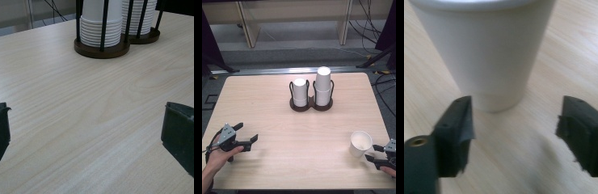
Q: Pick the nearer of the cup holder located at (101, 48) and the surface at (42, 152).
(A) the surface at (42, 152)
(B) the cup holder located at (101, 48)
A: A
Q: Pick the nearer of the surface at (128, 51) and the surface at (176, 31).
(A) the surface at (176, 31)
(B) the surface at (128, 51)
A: B
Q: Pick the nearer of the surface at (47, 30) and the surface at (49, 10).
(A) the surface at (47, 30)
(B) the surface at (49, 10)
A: A
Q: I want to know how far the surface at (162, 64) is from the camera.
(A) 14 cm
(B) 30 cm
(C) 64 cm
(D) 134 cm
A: B
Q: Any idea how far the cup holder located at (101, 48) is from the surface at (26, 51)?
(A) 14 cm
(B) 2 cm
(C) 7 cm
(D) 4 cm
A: A
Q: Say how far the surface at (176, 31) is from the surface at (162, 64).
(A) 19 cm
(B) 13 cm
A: A
